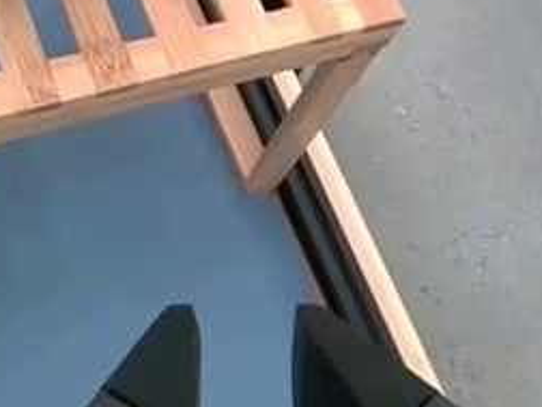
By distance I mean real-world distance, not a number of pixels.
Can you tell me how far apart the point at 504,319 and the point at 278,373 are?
3.702 feet

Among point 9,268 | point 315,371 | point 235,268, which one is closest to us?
point 315,371

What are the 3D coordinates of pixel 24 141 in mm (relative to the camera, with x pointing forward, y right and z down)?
(389, -143, -36)

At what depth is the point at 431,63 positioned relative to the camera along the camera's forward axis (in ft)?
5.353

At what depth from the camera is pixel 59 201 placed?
0.381 meters

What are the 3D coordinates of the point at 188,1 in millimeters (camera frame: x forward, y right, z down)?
(250, -31, -73)

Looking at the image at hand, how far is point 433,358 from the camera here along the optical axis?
132.9 cm

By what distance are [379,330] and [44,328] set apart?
182mm

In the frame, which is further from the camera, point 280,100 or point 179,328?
point 280,100

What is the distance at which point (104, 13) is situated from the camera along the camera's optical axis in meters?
0.236

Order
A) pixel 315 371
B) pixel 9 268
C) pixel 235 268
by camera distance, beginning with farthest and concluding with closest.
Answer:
pixel 235 268 → pixel 9 268 → pixel 315 371

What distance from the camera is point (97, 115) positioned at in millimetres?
237

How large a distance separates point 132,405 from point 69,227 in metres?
0.323

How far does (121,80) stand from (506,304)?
132.0 cm

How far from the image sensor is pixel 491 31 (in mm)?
1724

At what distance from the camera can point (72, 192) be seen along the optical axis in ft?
1.263

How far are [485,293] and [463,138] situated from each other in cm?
35.0

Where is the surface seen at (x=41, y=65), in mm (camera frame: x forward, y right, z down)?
(222, -76, -45)

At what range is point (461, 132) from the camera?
1.572 m

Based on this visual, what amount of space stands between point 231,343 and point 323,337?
29.3cm

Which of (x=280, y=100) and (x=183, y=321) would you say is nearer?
(x=183, y=321)

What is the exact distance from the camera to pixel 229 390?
0.367 meters

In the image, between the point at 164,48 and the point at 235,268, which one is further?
the point at 235,268
